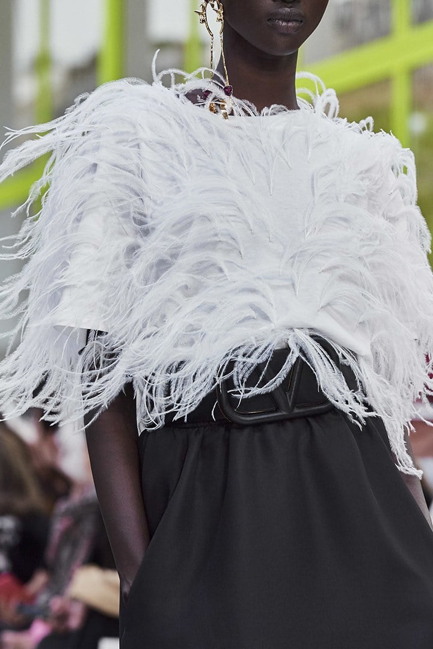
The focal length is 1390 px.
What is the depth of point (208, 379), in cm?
165.8
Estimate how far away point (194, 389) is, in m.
1.67
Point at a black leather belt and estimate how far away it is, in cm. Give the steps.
Location: (273, 402)
Opposite edges: (165, 422), (352, 373)
Size in pixels = sqrt((352 - 165)**2 + (422 - 373)**2) = 193 px
Physical size ~ 23.4 cm
Distance from the camera = focal length * physical size / size in pixels = 1390 * 23.4 / 193 = 168.5 cm
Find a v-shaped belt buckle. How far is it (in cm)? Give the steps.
Location: (277, 398)
Opposite edges: (220, 407), (324, 395)
Size in pixels = sqrt((324 - 220)**2 + (407 - 395)**2) = 105 px
Physical size ~ 12.6 cm
Distance from the camera = focal length * physical size / size in pixels = 1390 * 12.6 / 105 = 166.8 cm
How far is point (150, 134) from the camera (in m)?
1.74
